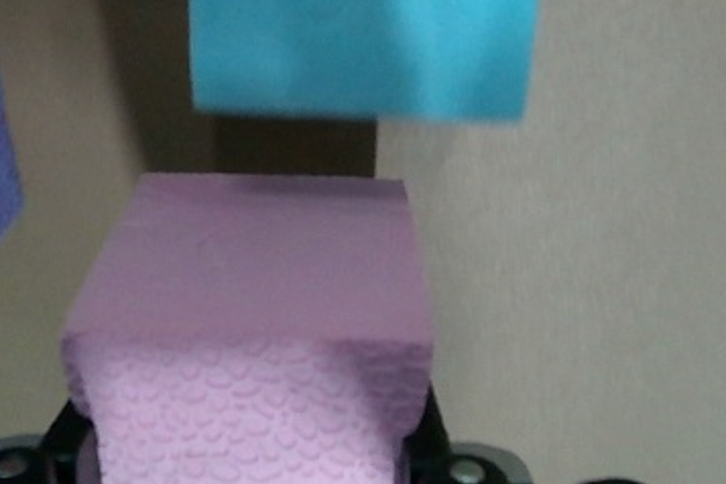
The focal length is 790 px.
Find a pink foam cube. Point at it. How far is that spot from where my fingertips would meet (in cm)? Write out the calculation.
Where the fingertips would meet: pixel (260, 426), depth: about 16.4 cm
Pink foam cube: pixel (247, 334), depth: about 12.3 cm
Forward = object depth - fingertip depth = 12.3 - 16.4 = -4.1 cm
Right of the fingertips: about 0.1 cm
Down from the fingertips: about -3.0 cm
Straight-line distance = sqrt(forward^2 + right^2 + down^2) = sqrt((-4.1)^2 + 0.1^2 + (-3.0)^2) = 5.1 cm
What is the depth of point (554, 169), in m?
0.206
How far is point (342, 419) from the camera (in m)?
0.129
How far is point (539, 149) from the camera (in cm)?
20.4
